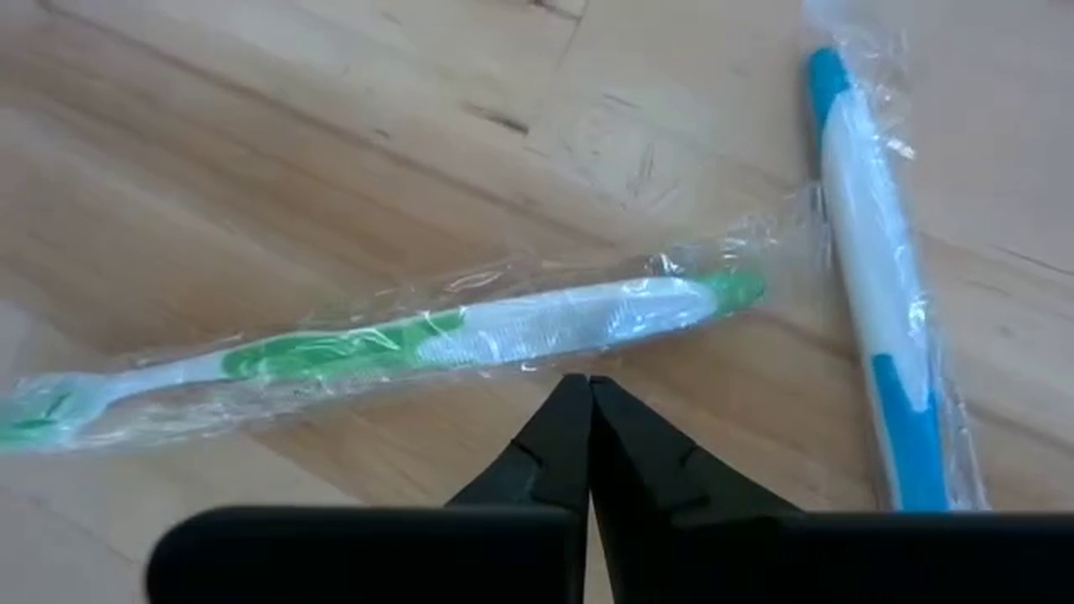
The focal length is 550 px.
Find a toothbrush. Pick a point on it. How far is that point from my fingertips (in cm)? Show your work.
Where the fingertips would meet: at (589, 398), depth: about 10.9 cm
Toothbrush: at (863, 203), depth: about 10.2 cm
Forward = object depth - fingertip depth = 10.2 - 10.9 = -0.7 cm
Right of the fingertips: about 5.1 cm
Down from the fingertips: about -3.8 cm
Straight-line distance = sqrt(forward^2 + right^2 + down^2) = sqrt((-0.7)^2 + 5.1^2 + (-3.8)^2) = 6.4 cm
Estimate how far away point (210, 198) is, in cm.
13.1
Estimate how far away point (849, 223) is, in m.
0.102
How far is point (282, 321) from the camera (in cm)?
12.8
